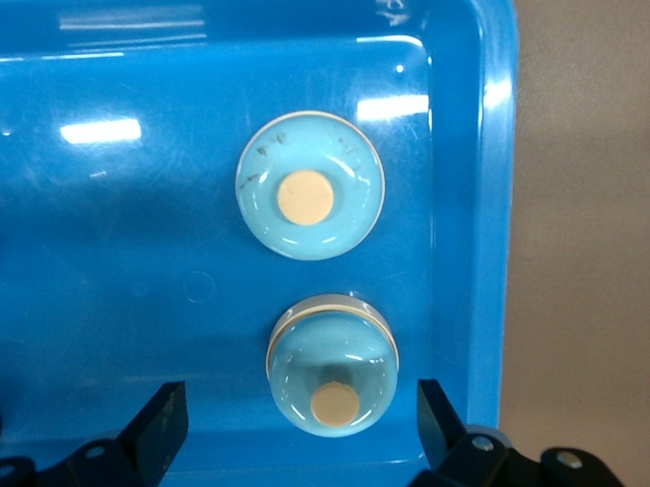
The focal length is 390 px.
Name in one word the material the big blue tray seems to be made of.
Plastic

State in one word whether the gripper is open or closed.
Open

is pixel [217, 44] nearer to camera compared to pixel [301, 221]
Nope

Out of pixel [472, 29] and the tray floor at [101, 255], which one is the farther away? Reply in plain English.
The tray floor at [101, 255] is further away.

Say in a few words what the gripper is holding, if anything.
Nothing at all

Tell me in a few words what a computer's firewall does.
Blocks unwanted network traffic

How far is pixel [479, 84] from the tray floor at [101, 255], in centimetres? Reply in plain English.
18.4 cm

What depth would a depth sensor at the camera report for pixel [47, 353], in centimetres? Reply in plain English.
About 20.2 cm.

